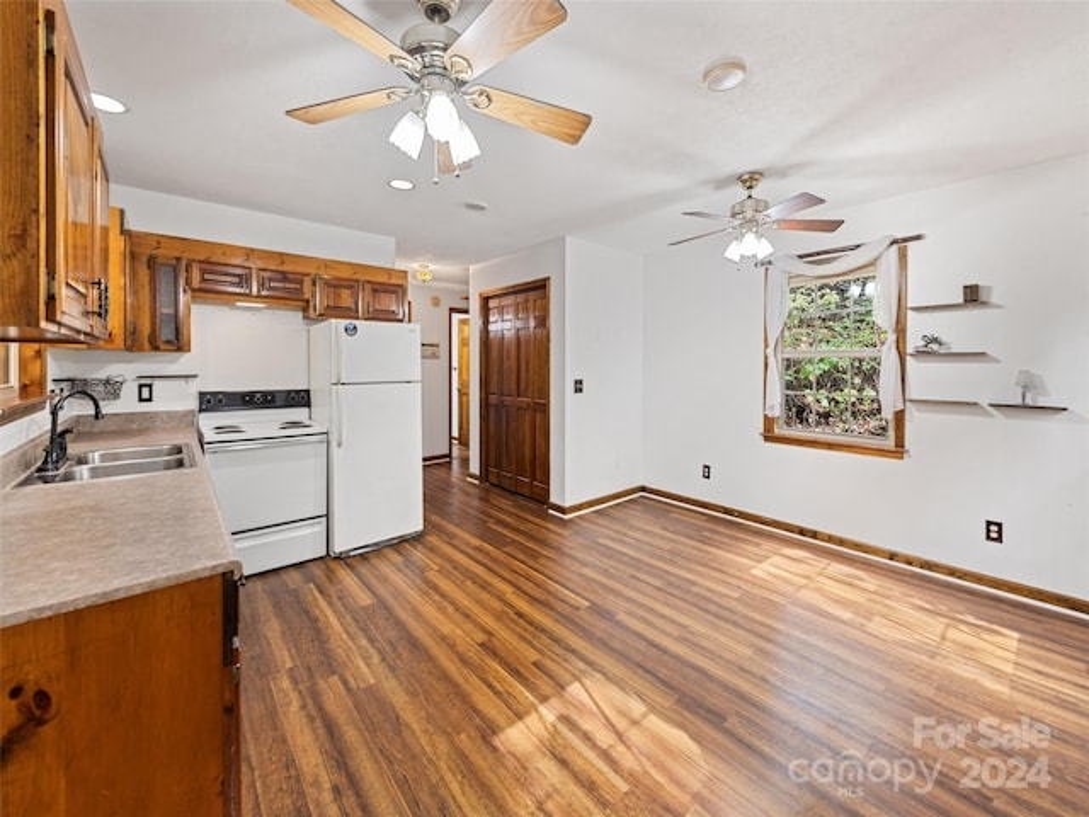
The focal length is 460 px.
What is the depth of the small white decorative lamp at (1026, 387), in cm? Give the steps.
Edge pixels: (1024, 369), (1028, 405)
Actual span ≈ 21.4 cm
Apparent span = sqrt((1028 - 1024)^2 + (405 - 369)^2) = 36 px
Distance = focal length * actual span / apparent span = 460 * 21.4 / 36 = 273.4 cm
